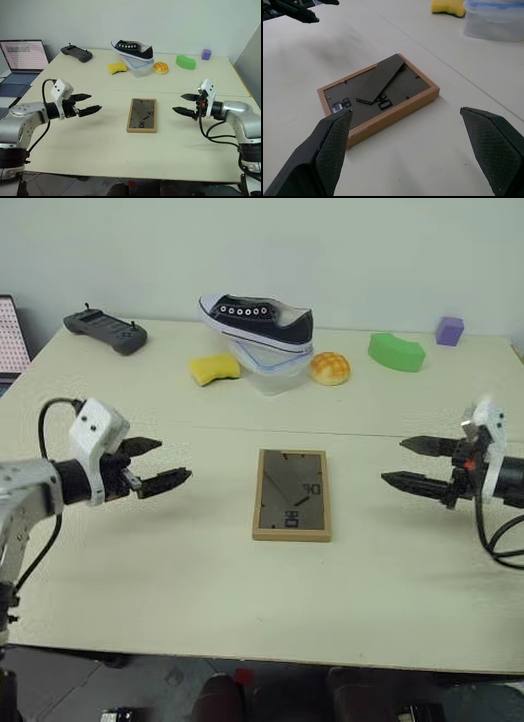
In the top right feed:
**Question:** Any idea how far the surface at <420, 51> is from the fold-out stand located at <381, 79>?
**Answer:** Approx. 13.9 centimeters.

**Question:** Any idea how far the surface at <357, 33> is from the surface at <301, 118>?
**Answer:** Approx. 26.9 centimeters.

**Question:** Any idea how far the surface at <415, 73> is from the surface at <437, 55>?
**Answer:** Approx. 10.1 centimeters.

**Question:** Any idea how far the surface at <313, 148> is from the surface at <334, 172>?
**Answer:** Approx. 1.8 centimeters.

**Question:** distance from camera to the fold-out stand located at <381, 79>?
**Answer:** Approx. 26.7 centimeters.

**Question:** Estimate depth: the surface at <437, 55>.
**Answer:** Approx. 33.9 centimeters.

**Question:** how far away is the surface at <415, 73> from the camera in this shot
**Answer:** Approx. 27.2 centimeters.

